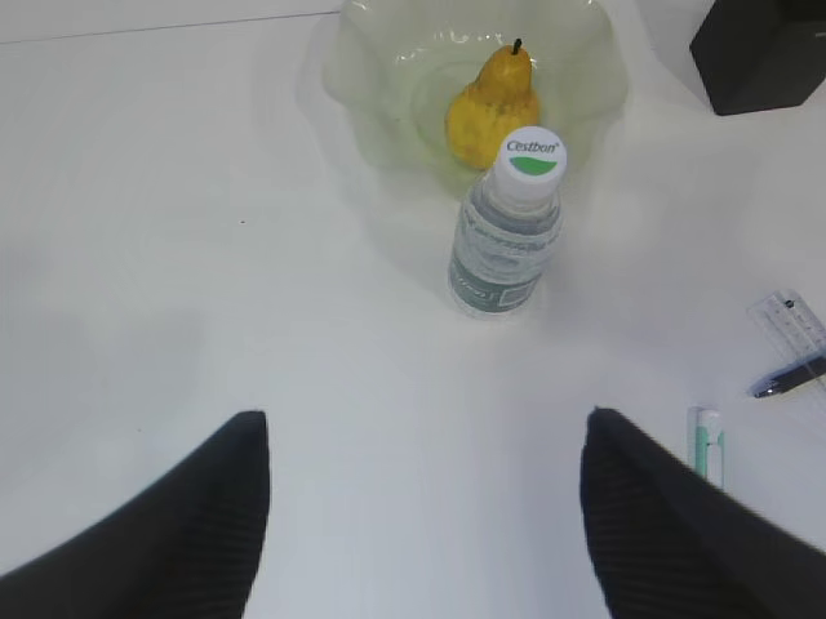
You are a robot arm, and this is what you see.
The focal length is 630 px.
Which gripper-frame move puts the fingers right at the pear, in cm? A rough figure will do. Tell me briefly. Move 5 centimetres to the right, 3 centimetres up and 35 centimetres forward.
